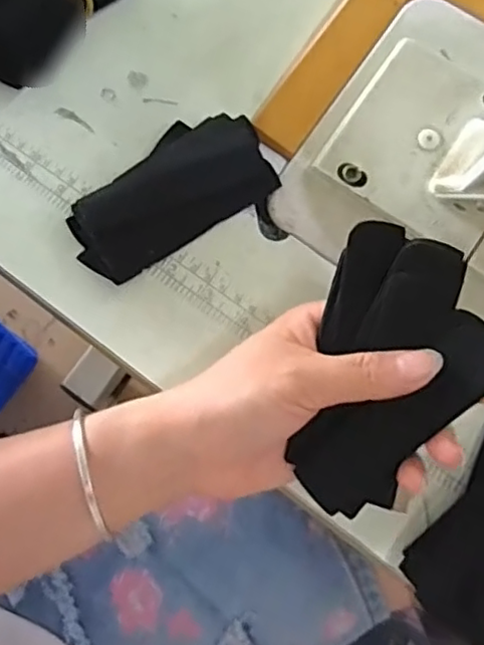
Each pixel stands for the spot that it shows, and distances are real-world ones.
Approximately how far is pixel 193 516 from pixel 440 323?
0.766ft

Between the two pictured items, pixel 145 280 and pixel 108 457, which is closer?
pixel 108 457

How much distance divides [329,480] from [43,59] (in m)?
0.295

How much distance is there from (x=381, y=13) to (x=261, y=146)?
0.116 m

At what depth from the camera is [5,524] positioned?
29.4 cm

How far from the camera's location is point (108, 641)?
0.414m

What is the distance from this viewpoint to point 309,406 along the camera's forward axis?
28.3cm

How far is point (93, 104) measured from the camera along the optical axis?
14.98 inches

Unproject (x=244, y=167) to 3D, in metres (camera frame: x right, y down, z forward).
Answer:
(0.001, -0.092, 0.367)

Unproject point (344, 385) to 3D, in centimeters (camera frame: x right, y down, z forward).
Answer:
(4.4, 2.6, 28.1)

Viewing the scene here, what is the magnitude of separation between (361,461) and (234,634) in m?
0.184

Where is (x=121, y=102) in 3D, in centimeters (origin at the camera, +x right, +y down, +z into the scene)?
(-7.6, -13.8, 38.2)

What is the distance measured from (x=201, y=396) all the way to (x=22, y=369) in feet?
2.713

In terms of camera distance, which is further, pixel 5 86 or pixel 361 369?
pixel 5 86

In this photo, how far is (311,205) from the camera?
0.370 m

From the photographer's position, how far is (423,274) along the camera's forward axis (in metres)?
0.282

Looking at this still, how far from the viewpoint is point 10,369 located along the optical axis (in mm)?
1004

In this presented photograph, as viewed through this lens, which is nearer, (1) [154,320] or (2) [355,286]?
(2) [355,286]

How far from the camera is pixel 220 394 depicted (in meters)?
0.290

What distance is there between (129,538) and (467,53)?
37.5cm

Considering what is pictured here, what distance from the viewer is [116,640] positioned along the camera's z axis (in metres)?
0.415
